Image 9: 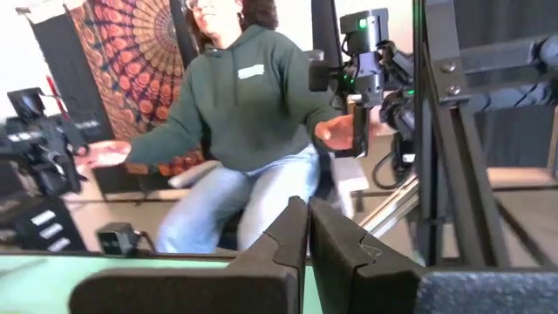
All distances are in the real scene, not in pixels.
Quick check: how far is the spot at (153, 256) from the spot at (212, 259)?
~0.099 meters.

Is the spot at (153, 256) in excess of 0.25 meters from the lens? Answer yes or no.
Yes.

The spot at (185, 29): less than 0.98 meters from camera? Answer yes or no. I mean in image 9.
No.

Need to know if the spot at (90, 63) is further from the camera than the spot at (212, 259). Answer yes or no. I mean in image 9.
Yes.

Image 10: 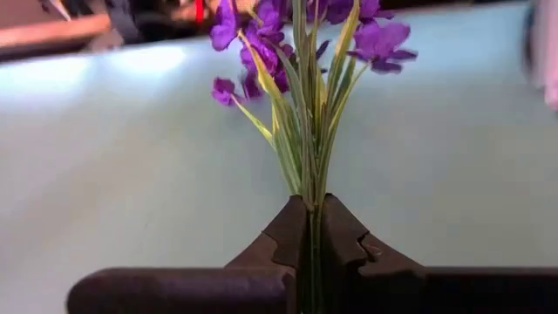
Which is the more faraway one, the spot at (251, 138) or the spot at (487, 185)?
The spot at (251, 138).

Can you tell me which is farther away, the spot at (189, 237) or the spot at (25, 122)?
The spot at (25, 122).

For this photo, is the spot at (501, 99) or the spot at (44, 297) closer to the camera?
The spot at (44, 297).

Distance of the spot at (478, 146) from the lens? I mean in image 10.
~0.186 meters.

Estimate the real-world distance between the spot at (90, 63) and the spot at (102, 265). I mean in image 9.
~2.410 meters.

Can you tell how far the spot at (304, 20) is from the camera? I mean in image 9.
~1.479 meters.

